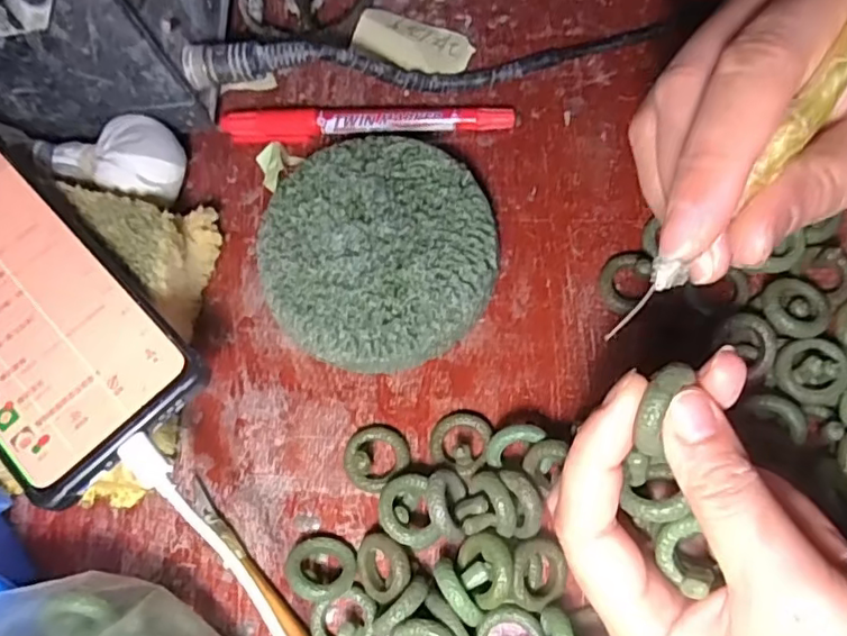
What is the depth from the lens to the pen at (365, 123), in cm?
30.4
